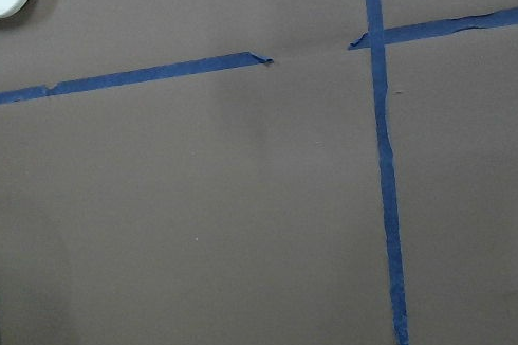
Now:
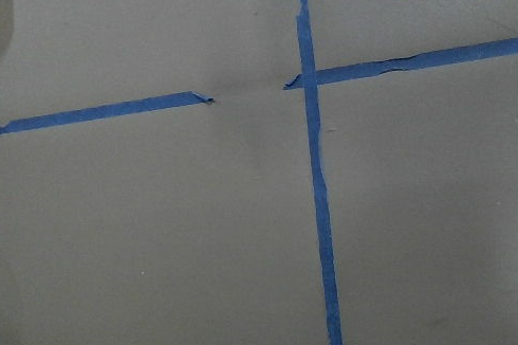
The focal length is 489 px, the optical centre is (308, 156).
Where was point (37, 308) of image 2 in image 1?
[87, 273]
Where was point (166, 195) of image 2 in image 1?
[221, 159]
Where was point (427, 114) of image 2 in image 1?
[505, 76]
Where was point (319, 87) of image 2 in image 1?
[387, 47]
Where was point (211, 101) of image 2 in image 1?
[270, 61]
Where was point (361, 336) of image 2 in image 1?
[426, 307]
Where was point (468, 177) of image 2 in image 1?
out of view
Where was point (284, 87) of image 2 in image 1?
[349, 47]
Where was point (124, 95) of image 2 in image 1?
[177, 56]
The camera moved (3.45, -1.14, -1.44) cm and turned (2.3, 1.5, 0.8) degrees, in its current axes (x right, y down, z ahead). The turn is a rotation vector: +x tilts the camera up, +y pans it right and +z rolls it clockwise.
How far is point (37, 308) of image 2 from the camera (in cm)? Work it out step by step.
Same point in image 1: (87, 273)
Lens distortion: small
Without the rotation = (87, 273) rotated by (-2.3, -1.5, -0.8) degrees = (71, 299)
Shift in x = 71 − 37 = 34 px
Pixels from centre = 71 − 308 = -237 px
Depth = (focal length × move right − pixels from centre × move ahead) ÷ shift = (489 × 3.45 − (-237) × (-1.44)) ÷ 34 = (1687.05 − 341.28) ÷ 34 = 1345.77 ÷ 34 = 39.6 cm
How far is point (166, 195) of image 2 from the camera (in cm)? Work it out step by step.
Same point in image 1: (221, 159)
Lens distortion: small
Without the rotation = (221, 159) rotated by (-2.3, -1.5, -0.8) degrees = (208, 180)
Shift in x = 208 − 166 = 42 px
Pixels from centre = 208 − 308 = -100 px
Depth = (focal length × move right − pixels from centre × move ahead) ÷ shift = (489 × 3.45 − (-100) × (-1.44)) ÷ 42 = (1687.05 − 144) ÷ 42 = 1543.05 ÷ 42 = 36.7 cm
